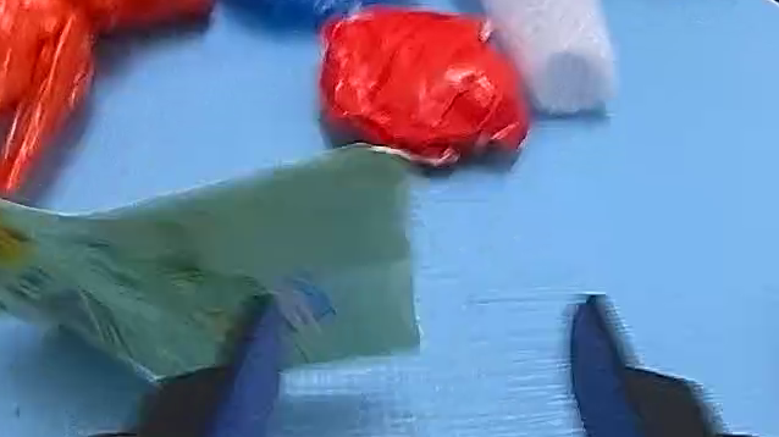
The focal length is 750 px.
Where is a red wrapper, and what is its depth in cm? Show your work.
Position in the image: (419, 86)
Edges: (321, 87), (519, 87)
Span in the image = 519 - 321 = 198 px
Real span ≈ 7.2 cm
Depth = focal length · real span / span in the image = 750 · 7.2 / 198 = 27.3 cm
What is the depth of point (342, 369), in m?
0.21
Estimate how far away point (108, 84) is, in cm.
27.1
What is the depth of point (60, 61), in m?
0.23
